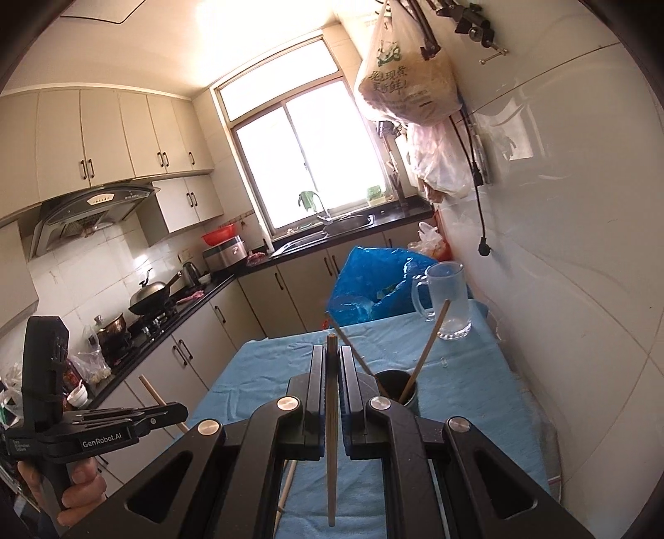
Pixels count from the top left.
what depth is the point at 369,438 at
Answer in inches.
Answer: 2.6 in
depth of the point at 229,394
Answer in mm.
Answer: 571 mm
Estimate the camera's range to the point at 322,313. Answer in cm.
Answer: 180.2 cm
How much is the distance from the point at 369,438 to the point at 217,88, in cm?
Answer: 285.3 cm
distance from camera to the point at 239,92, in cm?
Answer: 179.2 cm
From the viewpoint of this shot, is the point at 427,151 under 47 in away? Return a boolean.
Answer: true
